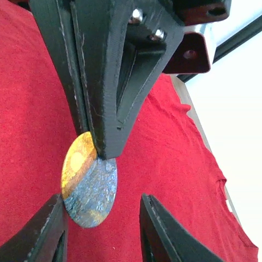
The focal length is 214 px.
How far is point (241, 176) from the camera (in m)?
0.56
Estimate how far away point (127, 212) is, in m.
0.26
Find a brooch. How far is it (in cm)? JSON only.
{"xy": [89, 188], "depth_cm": 9.5}
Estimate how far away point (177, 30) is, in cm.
11.1
